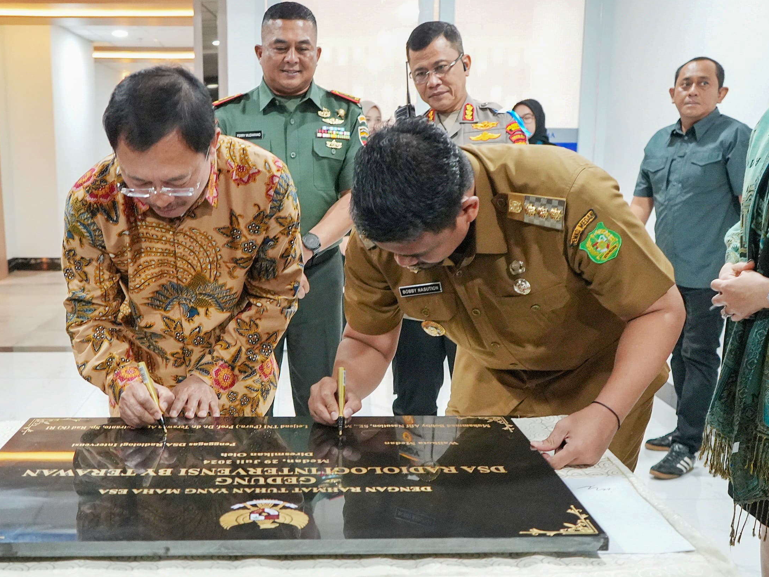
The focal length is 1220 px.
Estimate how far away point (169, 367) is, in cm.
233.0
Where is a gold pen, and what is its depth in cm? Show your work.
Position in the image: (153, 394)
Edges: (140, 361), (166, 436)
Size in the image = √((166 - 140)² + (436 - 361)²) = 79 px
Physical size ≈ 13.7 cm
Depth = focal length · physical size / size in the image = 1220 · 13.7 / 79 = 211.6 cm
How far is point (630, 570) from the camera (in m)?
1.613
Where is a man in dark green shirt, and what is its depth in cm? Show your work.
Position in the image: (693, 237)
Edges: (682, 473), (701, 56)
Size in the image = √((701 - 682)² + (473 - 56)²) = 417 px
Physical size ≈ 138.5 cm
Depth = focal length · physical size / size in the image = 1220 · 138.5 / 417 = 405.2 cm
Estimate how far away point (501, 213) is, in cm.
206.0
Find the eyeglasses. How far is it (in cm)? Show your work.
Position in the image: (166, 190)
Edges: (123, 194), (204, 182)
Size in the image = √((204 - 123)² + (194 - 182)²) = 82 px
Physical size ≈ 13.6 cm
Depth = focal length · physical size / size in the image = 1220 · 13.6 / 82 = 202.3 cm
